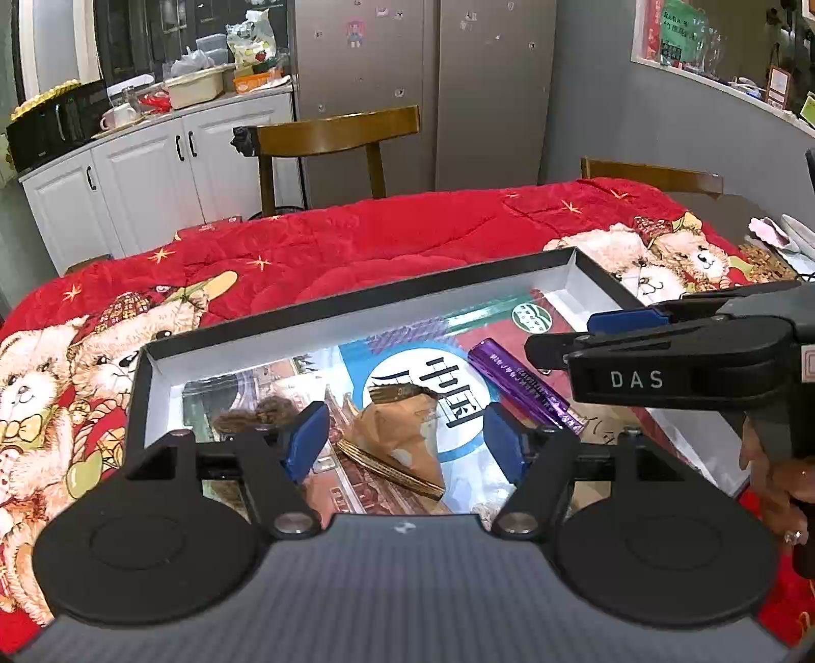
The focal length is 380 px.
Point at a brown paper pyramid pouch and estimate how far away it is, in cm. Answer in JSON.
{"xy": [395, 429], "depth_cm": 15.9}
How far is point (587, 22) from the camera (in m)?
0.928
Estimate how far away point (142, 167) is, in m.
1.185
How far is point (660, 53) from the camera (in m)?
0.738
